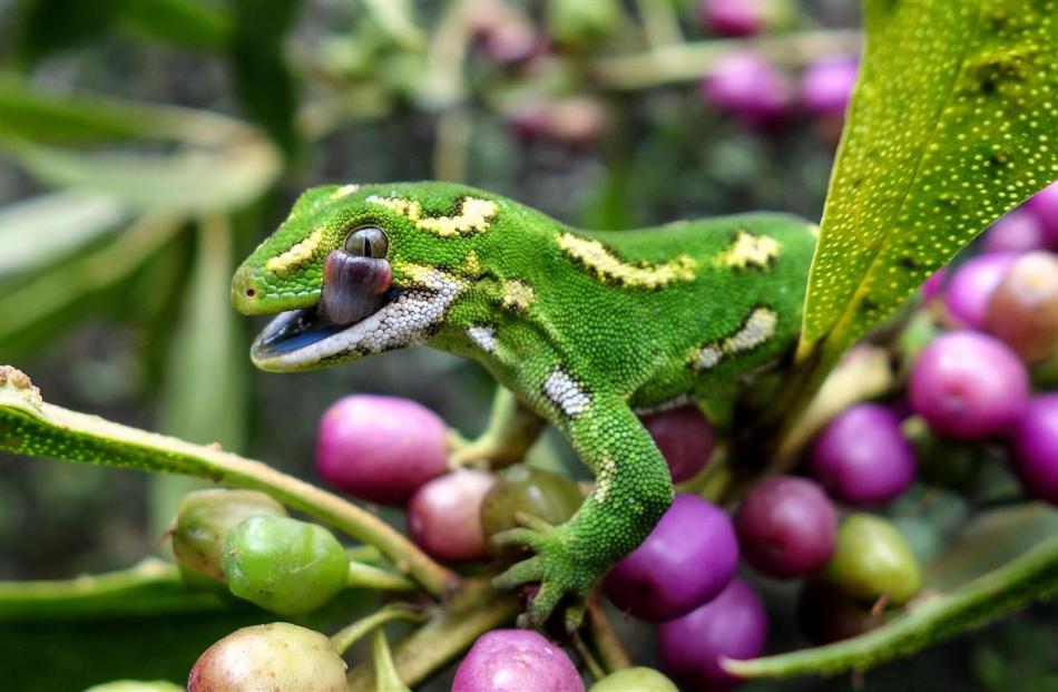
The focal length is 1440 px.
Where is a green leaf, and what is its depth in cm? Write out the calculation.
Position in the image: (204, 367)
Edge pixels: (159, 532), (224, 217)
Size in pixels = sqrt((224 - 159)^2 + (532 - 217)^2) = 322 px
Real size ≈ 3.9 cm
Distance from the camera = focal length * real size / size in pixels = 1440 * 3.9 / 322 = 17.4 cm
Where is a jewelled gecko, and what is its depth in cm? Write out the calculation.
Position in the image: (539, 330)
Edge pixels: (245, 263), (766, 379)
Size in pixels = sqrt((766 - 245)^2 + (379 - 263)^2) = 534 px
Real size ≈ 4.0 cm
Distance from the camera = focal length * real size / size in pixels = 1440 * 4.0 / 534 = 10.8 cm
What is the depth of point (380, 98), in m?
0.193
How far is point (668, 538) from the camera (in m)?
0.100
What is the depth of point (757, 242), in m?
0.115
